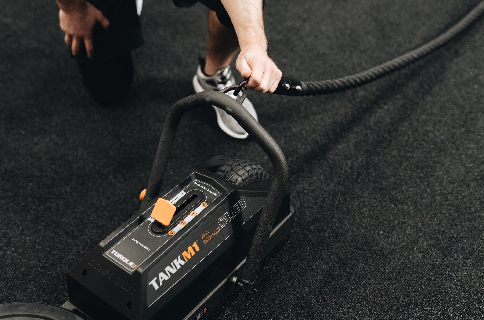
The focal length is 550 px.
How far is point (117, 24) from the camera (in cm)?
159.8
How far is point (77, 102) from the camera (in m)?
1.787
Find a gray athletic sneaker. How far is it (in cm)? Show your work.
Pixel: (218, 85)
Opposite edges: (202, 62), (244, 138)
Apparent size = sqrt((244 - 202)**2 + (138 - 62)**2) = 87 px
Physical size ~ 27.0 cm
Distance from the camera = focal length * physical size / apparent size = 550 * 27.0 / 87 = 170.7 cm
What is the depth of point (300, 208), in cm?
149.0
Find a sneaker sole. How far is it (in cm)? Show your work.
Pixel: (218, 113)
Opposite edges: (192, 80), (237, 138)
Apparent size = sqrt((237 - 192)**2 + (138 - 80)**2) = 73 px
Physical size ~ 22.4 cm
Distance from the camera = focal length * physical size / apparent size = 550 * 22.4 / 73 = 168.8 cm
